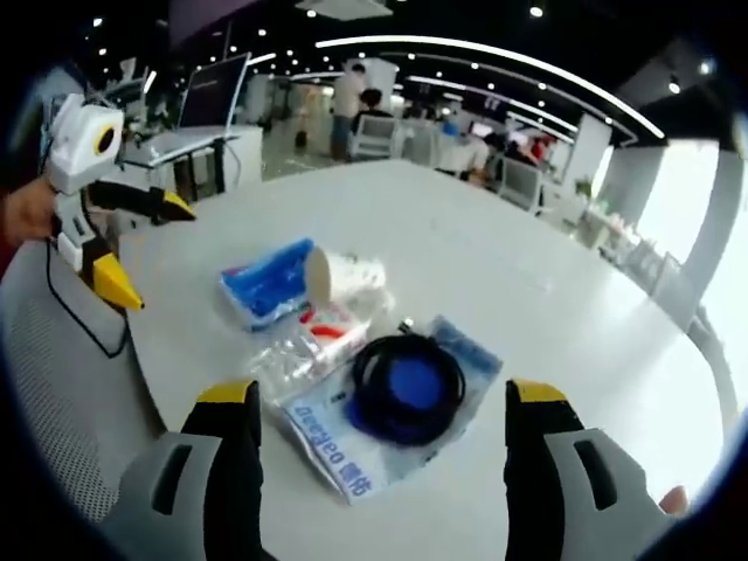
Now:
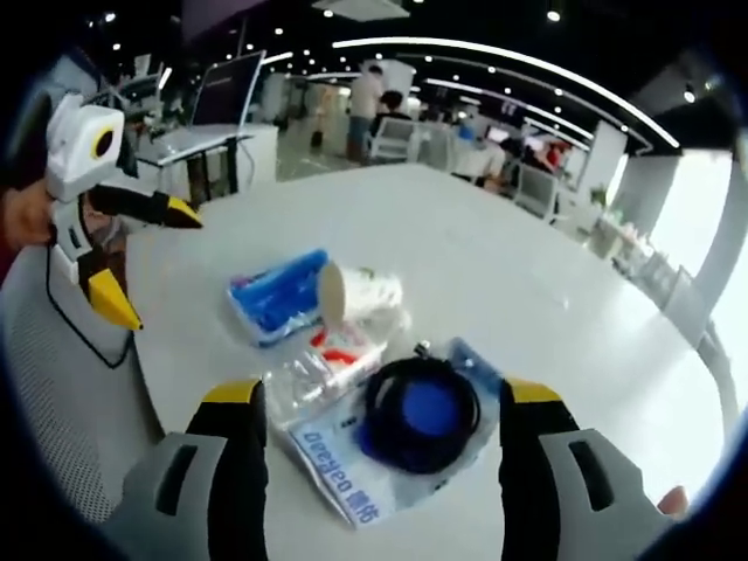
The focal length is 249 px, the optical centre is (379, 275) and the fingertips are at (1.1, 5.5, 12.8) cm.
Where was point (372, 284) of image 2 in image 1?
[356, 267]
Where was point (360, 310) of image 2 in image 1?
[345, 291]
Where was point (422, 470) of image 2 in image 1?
[411, 442]
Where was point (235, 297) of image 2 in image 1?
[228, 285]
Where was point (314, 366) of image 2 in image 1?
[304, 344]
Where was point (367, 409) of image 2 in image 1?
[356, 385]
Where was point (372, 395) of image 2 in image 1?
[359, 372]
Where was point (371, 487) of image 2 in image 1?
[362, 460]
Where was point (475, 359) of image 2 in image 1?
[458, 336]
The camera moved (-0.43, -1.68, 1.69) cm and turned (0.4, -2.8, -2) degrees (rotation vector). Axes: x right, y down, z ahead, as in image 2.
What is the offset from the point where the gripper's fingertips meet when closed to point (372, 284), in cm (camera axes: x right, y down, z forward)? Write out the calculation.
Match in image 1: (356, 267)
Lens distortion: small
With the camera's turn undone = (356, 267) rotated by (-0.4, 2.8, 2) degrees = (368, 268)
Disparity in y = 268 - 284 = -16 px
Pixels from centre = 268 - 275 = -7 px
Depth = (focal length * move down - pixels from centre * move ahead) / disparity = (249 * (-1.68) - (-7) * 1.69) / (-16) = (-418.32 - (-11.83)) / (-16) = -406.49 / (-16) = 25.4 cm
Right of the camera = (x - centre x) * depth / focal length = (372 - 379) * 25.4 / 249 = -0.7 cm
Down from the camera = (y - centre y) * depth / focal length = (284 - 275) * 25.4 / 249 = 0.9 cm
Offset = (right, down, depth) - fingertips = (-0.7, 0.9, 25.4) - (1.1, 5.5, 12.8) = (-1.8, -4.6, 12.6) cm
Would closing now pinch that exact spot? no
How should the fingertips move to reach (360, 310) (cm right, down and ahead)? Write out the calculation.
Match in image 1: (345, 291)
Lens distortion: small
With the camera's turn undone = (345, 291) rotated by (-0.4, 2.8, 2) degrees = (357, 292)
Disparity in y = 292 - 310 = -18 px
Pixels from centre = 292 - 275 = 17 px
Depth = (focal length * move down - pixels from centre * move ahead) / disparity = (249 * (-1.68) - 17 * 1.69) / (-18) = (-418.32 - 28.73) / (-18) = -447.05 / (-18) = 24.8 cm
Right of the camera = (x - centre x) * depth / focal length = (360 - 379) * 24.8 / 249 = -1.9 cm
Down from the camera = (y - centre y) * depth / focal length = (310 - 275) * 24.8 / 249 = 3.5 cm
Offset = (right, down, depth) - fingertips = (-1.9, 3.5, 24.8) - (1.1, 5.5, 12.8) = (-3.0, -2.0, 12.0) cm
Would closing now pinch that exact spot? no
